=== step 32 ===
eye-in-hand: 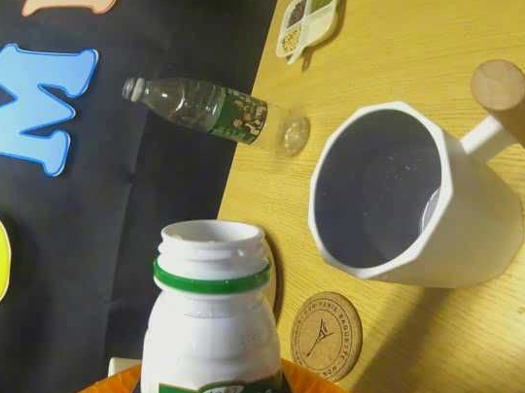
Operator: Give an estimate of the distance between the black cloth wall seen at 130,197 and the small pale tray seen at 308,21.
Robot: roughly 52.9 cm
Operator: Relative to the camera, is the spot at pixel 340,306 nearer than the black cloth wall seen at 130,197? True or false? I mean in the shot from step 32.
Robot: true
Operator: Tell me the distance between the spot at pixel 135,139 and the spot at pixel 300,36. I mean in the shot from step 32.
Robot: roughly 42.0 cm
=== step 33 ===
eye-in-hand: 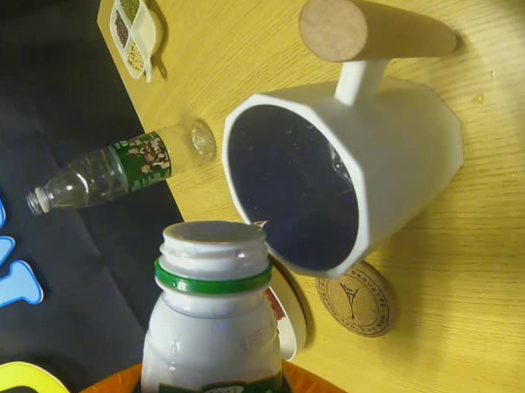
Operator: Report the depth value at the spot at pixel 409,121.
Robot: roughly 12.4 cm
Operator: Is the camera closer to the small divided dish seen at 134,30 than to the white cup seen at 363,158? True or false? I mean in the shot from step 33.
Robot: false
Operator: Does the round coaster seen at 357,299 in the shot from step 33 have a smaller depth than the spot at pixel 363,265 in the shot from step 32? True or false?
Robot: false
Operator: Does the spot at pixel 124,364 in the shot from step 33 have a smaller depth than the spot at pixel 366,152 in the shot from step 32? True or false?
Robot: false
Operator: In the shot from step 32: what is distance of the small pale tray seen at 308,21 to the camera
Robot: roughly 42.2 cm
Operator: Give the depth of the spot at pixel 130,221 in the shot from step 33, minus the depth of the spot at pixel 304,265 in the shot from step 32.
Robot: 31.6 cm
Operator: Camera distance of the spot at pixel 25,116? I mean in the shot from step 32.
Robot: roughly 55.9 cm
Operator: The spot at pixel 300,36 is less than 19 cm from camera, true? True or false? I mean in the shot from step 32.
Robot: false
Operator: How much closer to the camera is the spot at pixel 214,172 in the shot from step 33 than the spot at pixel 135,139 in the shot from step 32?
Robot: 23.7 cm
